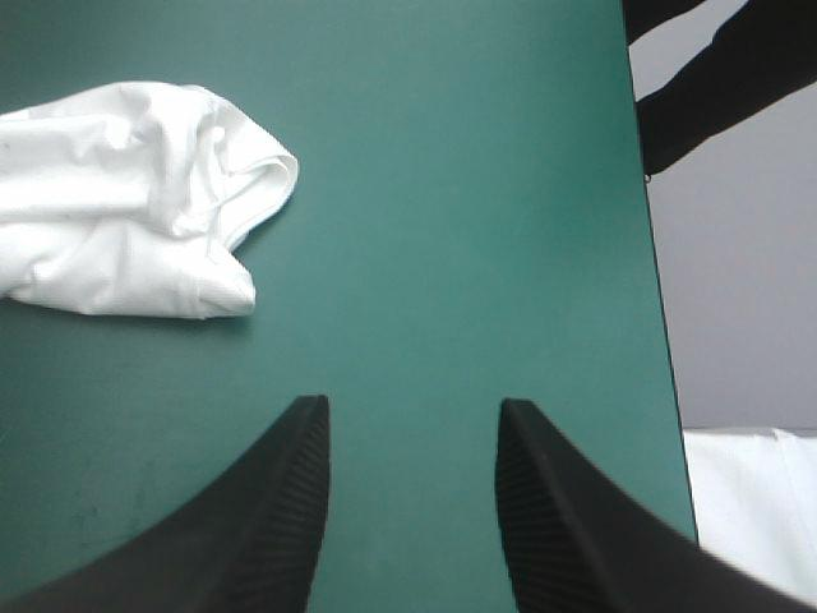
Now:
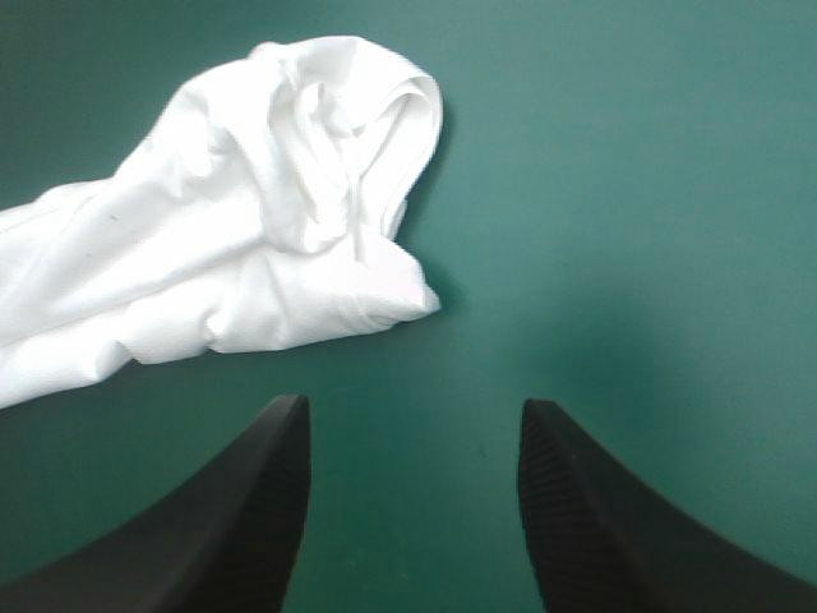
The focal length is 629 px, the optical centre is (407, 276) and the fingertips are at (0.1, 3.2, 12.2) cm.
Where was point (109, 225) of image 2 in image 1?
out of view
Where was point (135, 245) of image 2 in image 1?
[6, 177]
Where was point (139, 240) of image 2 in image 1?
[13, 174]
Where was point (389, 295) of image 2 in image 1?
[228, 285]
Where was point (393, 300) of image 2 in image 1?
[230, 290]
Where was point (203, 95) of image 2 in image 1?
[146, 94]
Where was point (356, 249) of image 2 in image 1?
[208, 248]
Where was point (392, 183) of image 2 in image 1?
[242, 218]
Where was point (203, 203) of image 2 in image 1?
[94, 170]
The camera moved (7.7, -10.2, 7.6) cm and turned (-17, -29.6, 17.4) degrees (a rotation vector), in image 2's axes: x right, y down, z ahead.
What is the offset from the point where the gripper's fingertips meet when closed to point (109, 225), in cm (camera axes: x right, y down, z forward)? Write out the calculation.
In image 1: out of view, so can't triangulate
Depth by eye ≈ 33.3 cm
Right of the camera ≈ -15.6 cm
Down from the camera ≈ -2.7 cm
Offset = (right, down, depth) − fingertips = (-15.6, -2.7, 33.3) − (0.1, 3.2, 12.2) = (-15.7, -5.9, 21.1) cm
If I closed now, would that point be between the fingertips? no
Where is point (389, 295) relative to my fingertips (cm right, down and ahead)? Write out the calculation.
In image 1: (228, 285)
Lens distortion: small
Without the rotation = (228, 285) rotated by (17, 29.6, -17.4) degrees = (539, 97)
Disparity in y = 97 − 295 = -198 px
Pixels from centre = 97 − 276 = -179 px
Depth = (focal length × move down − pixels from centre × move ahead) ÷ disparity = (629 × (-10.2) − (-179) × 7.6) ÷ (-198) = (-6415.8 − (-1360.4)) ÷ (-198) = -5055.4 ÷ (-198) = 25.5 cm
Right of the camera = (x − centre x) × depth ÷ focal length = (389 − 407) × 25.5 ÷ 629 = -0.7 cm
Down from the camera = (y − centre y) × depth ÷ focal length = (295 − 276) × 25.5 ÷ 629 = 0.8 cm
Offset = (right, down, depth) − fingertips = (-0.7, 0.8, 25.5) − (0.1, 3.2, 12.2) = (-0.8, -2.4, 13.3) cm
If I closed now, would that point be between the fingertips? no
